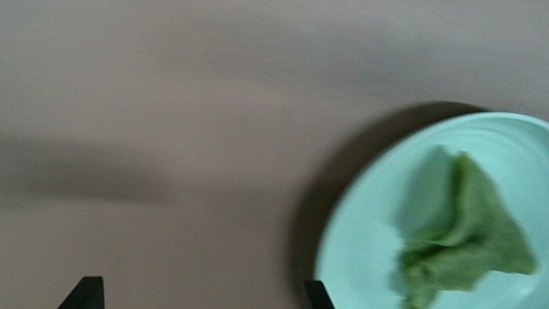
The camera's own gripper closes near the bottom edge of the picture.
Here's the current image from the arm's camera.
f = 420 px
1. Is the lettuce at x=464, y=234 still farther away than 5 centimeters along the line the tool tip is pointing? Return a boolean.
True
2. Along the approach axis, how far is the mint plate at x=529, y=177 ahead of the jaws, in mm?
108 millimeters or so.
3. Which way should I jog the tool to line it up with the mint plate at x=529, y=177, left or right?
Hmm, right.
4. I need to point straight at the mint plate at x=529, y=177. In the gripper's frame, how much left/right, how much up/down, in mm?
It's 204 millimeters to the right and 34 millimeters up in the gripper's frame.
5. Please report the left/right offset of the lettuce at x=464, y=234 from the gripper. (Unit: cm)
From here, 16.0 centimeters to the right.
